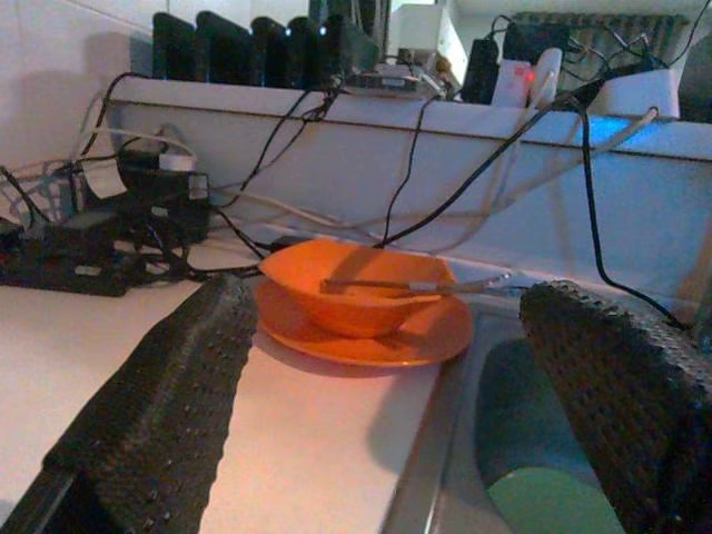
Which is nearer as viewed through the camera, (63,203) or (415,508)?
(415,508)

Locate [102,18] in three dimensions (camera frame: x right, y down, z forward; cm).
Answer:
(-41.0, -40.0, 71.4)

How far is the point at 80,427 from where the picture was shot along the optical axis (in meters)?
0.060

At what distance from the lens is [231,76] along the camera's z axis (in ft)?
2.406

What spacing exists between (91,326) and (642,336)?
1.478 feet

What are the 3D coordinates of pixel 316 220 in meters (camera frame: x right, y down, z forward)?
(-0.063, -0.069, 0.662)

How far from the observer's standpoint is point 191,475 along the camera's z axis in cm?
7.0

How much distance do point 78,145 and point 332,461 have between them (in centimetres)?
68.8

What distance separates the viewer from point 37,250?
1.539 ft

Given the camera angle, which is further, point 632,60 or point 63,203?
point 63,203

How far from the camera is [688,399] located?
0.057 meters

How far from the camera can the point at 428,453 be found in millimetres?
285

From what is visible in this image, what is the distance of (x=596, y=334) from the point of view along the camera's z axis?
0.249 feet

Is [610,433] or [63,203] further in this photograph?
[63,203]

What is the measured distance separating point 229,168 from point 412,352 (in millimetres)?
447

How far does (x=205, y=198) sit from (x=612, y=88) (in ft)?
1.814

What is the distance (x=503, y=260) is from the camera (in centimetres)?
59.2
